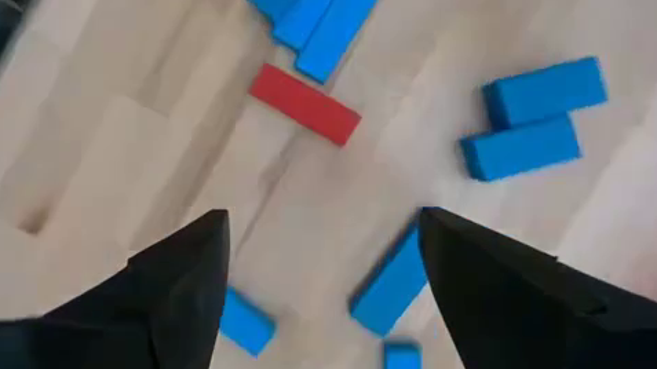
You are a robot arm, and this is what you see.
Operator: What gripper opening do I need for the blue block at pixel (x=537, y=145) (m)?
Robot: 0.028
